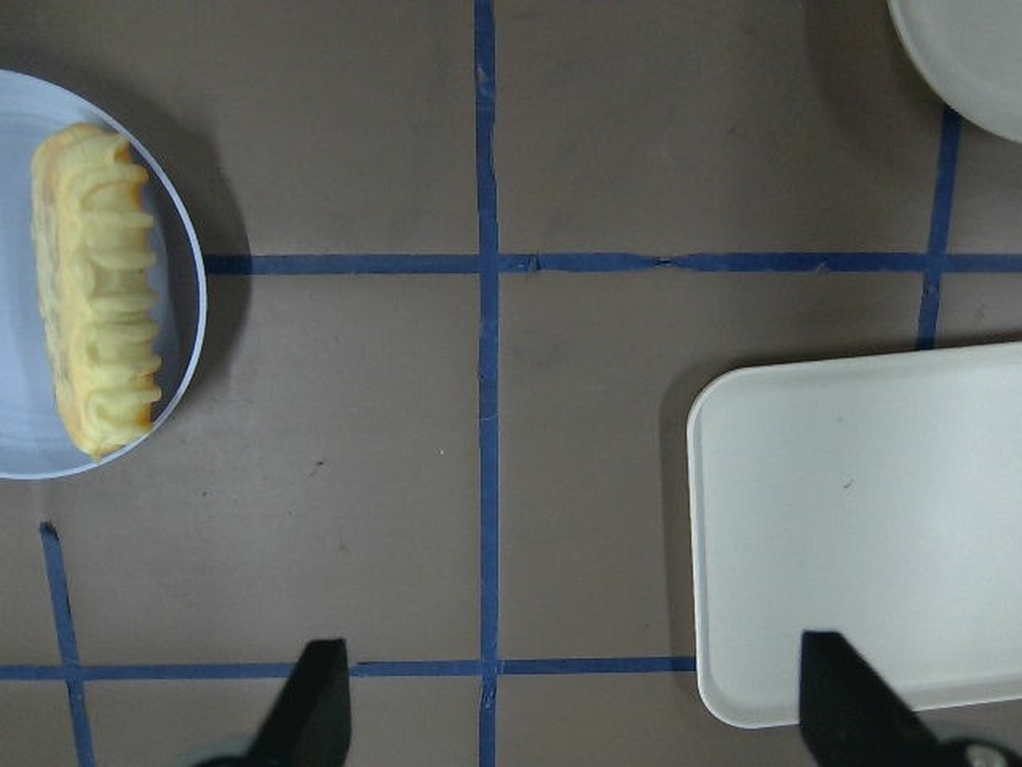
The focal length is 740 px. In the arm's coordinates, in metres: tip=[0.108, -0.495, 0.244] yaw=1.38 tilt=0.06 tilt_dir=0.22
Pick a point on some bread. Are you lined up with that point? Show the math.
Bread: at (90, 222)
Going straight down, the gripper lands at: (525, 413)
Gap right in the picture ~ -0.187 m
Gap up in the picture ~ 0.103 m
Picture right, in the arm's axes = (cos(yaw), sin(yaw)) = (cos(1.38), sin(1.38)) = (0.190, 0.982)
Picture up, in the arm's axes = (-sin(yaw), cos(yaw)) = (-0.982, 0.190)
Move = gap right * picture right + gap up * picture up = -0.187 * (0.190, 0.982) + 0.103 * (-0.982, 0.190) = (-0.137, -0.164) m
Target = tip + move = (0.108, -0.495) + (-0.137, -0.164) = (-0.029, -0.659) m
Length of the move = sqrt((-0.137)**2 + (-0.164)**2) = 0.214 m
Lined up (within 0.02 m)? 0.214 >= 0.02, so no
